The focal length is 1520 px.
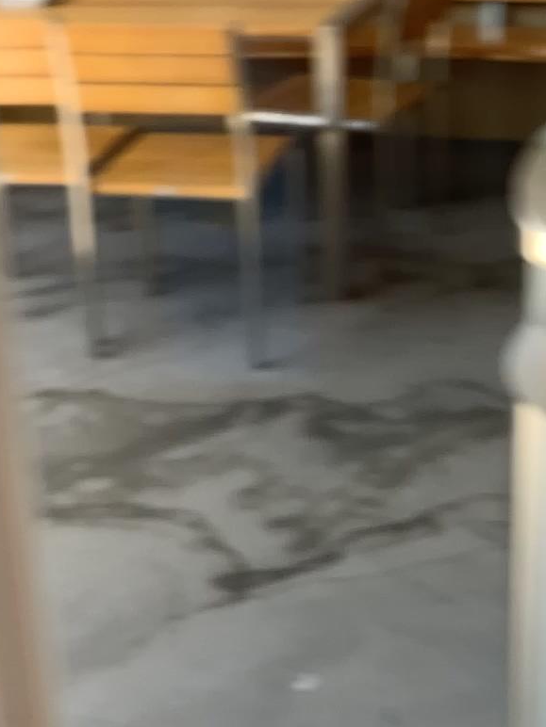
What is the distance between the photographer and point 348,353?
3.76 m

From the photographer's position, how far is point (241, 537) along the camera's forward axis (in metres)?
3.02

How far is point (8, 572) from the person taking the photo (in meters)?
0.62

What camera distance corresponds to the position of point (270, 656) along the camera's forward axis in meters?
2.63

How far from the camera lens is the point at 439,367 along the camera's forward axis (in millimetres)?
3736

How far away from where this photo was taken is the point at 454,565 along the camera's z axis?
2.91 m
